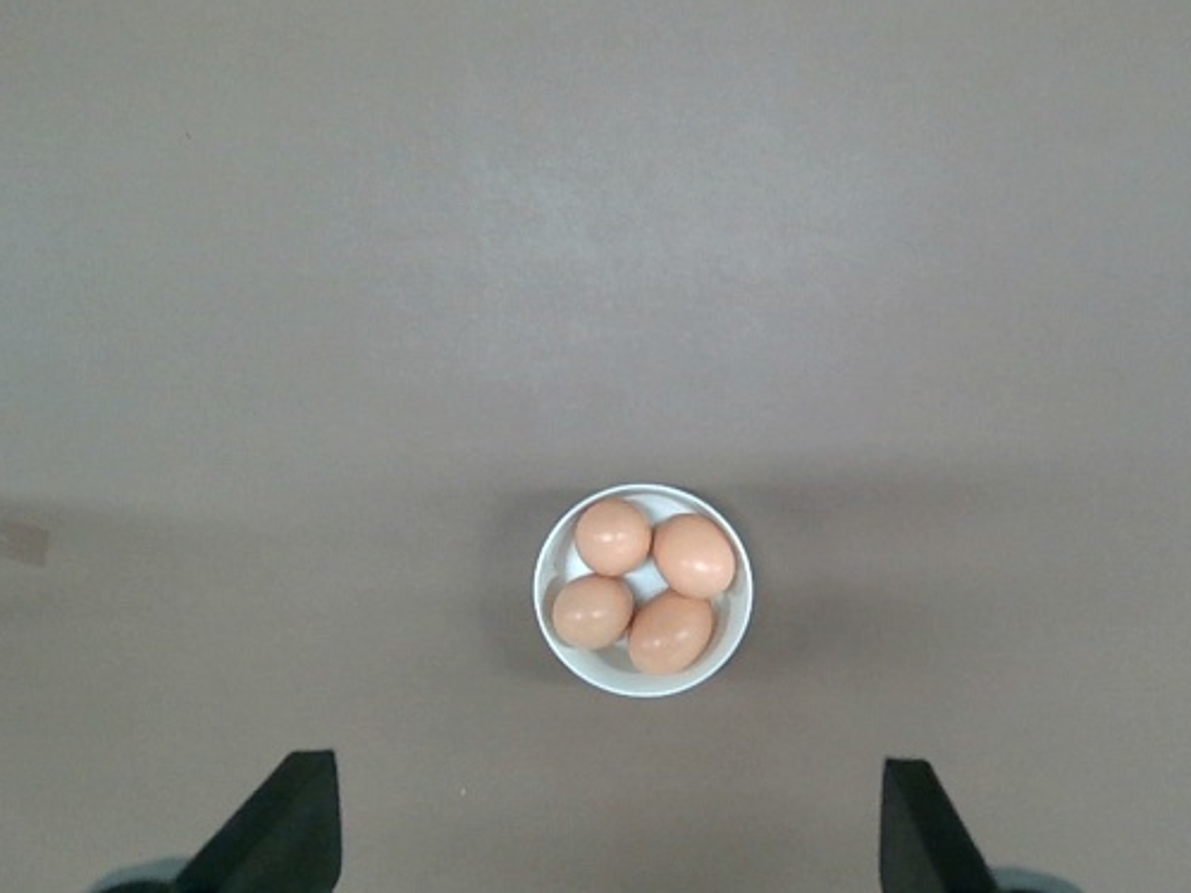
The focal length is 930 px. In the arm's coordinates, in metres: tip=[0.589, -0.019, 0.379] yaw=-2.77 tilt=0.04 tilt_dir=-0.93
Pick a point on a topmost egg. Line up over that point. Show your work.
Topmost egg: pixel (612, 533)
Spot straight below the gripper: (659, 496)
Gap right in the image ~ -0.026 m
Gap up in the image ~ -0.017 m
Image right, in the arm's axes = (cos(yaw), sin(yaw)) = (cos(-2.77), sin(-2.77)) = (-0.932, -0.363)
Image up, in the arm's axes = (-sin(yaw), cos(yaw)) = (0.363, -0.932)
Move = gap right * image right + gap up * image up = -0.026 * (-0.932, -0.363) + (-0.017) * (0.363, -0.932) = (0.018, 0.025) m
Goal = tip + move = (0.589, -0.019) + (0.018, 0.025) = (0.607, 0.006) m
Length of the move = sqrt(0.018**2 + 0.025**2) = 0.031 m
Lined up to begin with (within 0.02 m)? 0.031 >= 0.02, so no
